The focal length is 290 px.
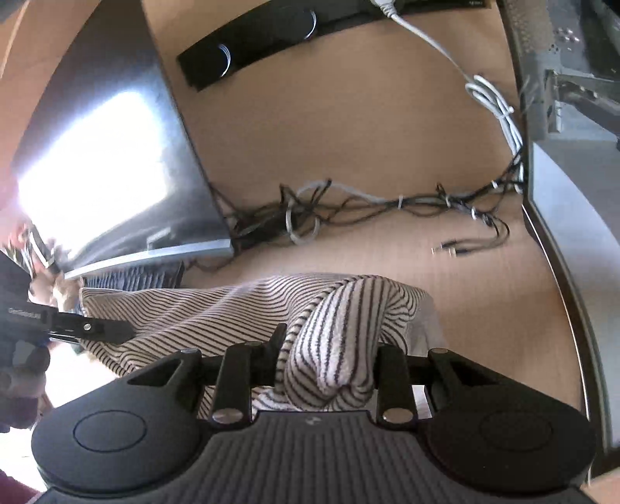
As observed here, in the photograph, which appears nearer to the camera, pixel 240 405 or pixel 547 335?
pixel 240 405

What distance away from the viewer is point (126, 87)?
0.780 ft

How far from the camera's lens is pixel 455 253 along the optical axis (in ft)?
1.075

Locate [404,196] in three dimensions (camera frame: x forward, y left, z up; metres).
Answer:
(0.430, -0.138, 0.111)

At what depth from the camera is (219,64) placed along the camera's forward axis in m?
0.352

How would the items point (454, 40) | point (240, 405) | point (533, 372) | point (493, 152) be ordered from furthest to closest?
point (493, 152) → point (454, 40) → point (533, 372) → point (240, 405)

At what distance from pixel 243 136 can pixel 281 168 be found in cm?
8.7

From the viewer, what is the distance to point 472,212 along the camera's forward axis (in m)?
0.352

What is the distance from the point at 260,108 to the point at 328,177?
158mm

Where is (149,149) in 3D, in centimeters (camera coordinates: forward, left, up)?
(28.3, 19.9, 14.1)

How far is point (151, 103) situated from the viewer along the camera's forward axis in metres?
0.246

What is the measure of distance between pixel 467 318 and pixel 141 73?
1.454 feet

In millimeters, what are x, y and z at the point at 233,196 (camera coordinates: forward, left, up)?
(540, 162, 138)

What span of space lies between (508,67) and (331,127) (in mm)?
282

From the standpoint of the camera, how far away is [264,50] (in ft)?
1.071

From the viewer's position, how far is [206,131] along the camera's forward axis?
0.453 meters

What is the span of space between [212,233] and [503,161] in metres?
0.419

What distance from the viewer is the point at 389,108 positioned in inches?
13.90

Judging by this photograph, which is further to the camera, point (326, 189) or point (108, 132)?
point (326, 189)

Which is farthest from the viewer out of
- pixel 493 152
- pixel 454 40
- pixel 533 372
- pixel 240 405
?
pixel 493 152

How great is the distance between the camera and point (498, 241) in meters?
0.316

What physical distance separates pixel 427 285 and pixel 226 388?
0.942 ft

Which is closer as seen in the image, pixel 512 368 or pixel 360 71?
pixel 512 368
